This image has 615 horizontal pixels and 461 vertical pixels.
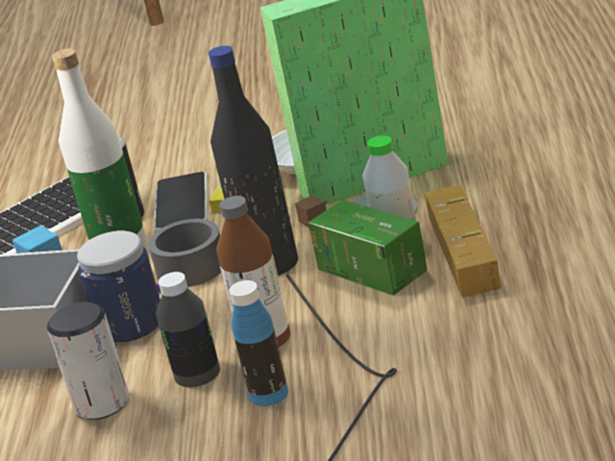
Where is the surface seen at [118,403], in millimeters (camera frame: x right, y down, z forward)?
(-214, 197, 1631)

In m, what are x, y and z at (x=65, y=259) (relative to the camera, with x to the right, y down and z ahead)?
(-0.306, 0.037, 1.817)

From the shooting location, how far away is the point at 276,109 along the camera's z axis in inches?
89.88

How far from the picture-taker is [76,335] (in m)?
1.57

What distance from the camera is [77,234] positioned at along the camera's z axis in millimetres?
2038

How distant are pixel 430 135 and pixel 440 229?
23.7 cm

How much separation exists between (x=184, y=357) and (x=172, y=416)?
0.224 ft

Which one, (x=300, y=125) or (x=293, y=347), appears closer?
(x=293, y=347)

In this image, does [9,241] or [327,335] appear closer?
[327,335]

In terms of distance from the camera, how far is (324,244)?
179.2 cm

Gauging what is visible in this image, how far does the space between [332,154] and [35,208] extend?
1.515ft

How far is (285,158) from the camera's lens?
82.93 inches

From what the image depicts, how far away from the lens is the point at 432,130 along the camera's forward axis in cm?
197.8

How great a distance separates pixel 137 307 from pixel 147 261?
0.06m

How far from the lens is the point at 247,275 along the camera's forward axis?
163.7cm

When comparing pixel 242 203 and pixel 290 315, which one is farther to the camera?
pixel 290 315

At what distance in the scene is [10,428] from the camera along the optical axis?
5.411 ft
